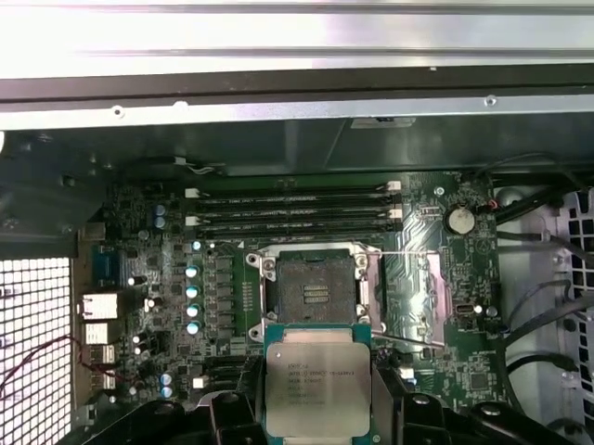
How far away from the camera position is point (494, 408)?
0.344ft

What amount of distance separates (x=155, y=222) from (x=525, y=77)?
24.0cm

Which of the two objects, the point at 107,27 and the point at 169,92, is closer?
the point at 169,92

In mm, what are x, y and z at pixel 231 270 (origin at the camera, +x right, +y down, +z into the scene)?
(-49, 32, 279)

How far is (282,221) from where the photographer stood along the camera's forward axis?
281 millimetres

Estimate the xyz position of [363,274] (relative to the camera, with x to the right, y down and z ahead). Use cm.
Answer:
(5.1, 3.6, 27.7)

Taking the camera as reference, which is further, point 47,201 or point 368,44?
point 368,44

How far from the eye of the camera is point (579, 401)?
28.8 cm

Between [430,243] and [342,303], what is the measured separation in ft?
0.272

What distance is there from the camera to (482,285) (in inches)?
11.17

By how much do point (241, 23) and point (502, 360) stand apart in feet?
1.114

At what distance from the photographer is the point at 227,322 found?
0.890ft

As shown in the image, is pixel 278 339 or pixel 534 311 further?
pixel 534 311

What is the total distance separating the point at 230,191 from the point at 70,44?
0.189m

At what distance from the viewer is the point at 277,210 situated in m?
0.282

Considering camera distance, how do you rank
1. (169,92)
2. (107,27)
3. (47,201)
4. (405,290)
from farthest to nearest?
(107,27), (405,290), (47,201), (169,92)

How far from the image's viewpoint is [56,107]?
133 millimetres

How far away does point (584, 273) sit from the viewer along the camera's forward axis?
28.0cm

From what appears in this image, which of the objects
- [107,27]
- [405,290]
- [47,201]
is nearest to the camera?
[47,201]

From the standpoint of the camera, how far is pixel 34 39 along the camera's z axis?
0.304 metres

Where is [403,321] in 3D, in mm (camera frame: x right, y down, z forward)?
(82, 72, 280)

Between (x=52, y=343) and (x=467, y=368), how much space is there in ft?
0.941

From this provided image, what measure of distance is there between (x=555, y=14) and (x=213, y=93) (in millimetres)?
344
